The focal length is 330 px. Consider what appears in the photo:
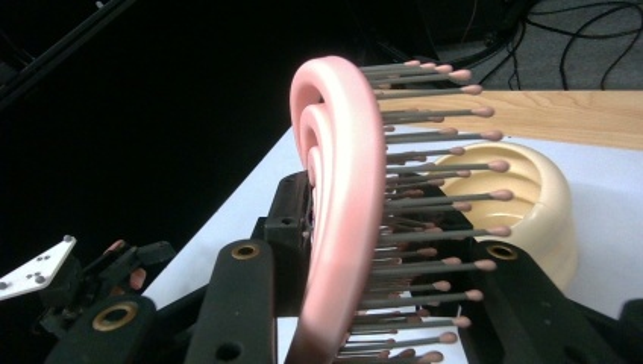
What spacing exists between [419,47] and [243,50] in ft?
2.402

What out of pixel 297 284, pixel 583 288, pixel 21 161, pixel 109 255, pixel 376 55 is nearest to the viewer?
pixel 297 284

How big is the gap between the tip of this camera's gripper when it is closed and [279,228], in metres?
0.040

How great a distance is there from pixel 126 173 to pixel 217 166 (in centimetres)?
29.3

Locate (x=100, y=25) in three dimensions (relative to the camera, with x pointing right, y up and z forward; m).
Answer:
(-0.608, 0.433, 0.905)

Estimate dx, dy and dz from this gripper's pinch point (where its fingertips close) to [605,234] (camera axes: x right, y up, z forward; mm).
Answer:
(208, -34, 137)

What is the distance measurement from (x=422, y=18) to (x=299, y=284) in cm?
145.7

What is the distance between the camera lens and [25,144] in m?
0.870

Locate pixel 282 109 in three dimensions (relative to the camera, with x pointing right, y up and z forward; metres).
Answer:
(-0.152, 0.287, 1.326)

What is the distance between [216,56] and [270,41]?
22.0 centimetres

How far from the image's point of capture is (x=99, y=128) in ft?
3.155

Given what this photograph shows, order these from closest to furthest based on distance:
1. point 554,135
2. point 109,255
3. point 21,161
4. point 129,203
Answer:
point 554,135 → point 109,255 → point 21,161 → point 129,203

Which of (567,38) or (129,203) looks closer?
(129,203)

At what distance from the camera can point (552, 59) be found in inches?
48.51

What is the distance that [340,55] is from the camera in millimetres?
1444

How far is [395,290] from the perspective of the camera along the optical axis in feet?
0.251

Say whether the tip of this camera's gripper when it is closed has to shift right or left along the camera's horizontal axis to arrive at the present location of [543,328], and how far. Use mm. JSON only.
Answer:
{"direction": "right", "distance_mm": 26}

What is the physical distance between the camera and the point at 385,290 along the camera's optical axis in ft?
0.251

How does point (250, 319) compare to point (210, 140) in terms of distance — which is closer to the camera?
point (250, 319)

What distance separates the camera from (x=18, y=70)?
2.776ft

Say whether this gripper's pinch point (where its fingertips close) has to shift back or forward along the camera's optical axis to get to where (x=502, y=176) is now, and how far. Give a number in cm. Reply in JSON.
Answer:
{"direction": "forward", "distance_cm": 15.8}

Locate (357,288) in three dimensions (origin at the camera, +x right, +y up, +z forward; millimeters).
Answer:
(6, -18, 54)

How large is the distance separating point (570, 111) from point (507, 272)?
1.273 feet

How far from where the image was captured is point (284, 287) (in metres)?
0.078

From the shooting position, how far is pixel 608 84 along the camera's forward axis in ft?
3.412

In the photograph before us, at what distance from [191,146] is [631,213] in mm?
1128

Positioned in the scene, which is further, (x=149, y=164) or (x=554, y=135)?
(x=149, y=164)
